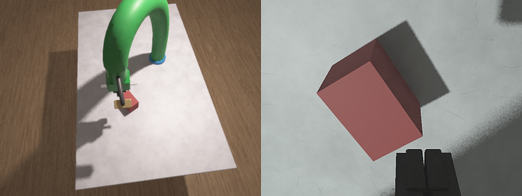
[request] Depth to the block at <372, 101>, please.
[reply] about 9.7 inches
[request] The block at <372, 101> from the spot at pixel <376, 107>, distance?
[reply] about 0.2 inches
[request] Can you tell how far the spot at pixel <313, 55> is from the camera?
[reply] about 11.6 inches
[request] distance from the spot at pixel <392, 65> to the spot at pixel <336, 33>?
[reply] about 2.2 inches
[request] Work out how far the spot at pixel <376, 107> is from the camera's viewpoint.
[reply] about 9.8 inches
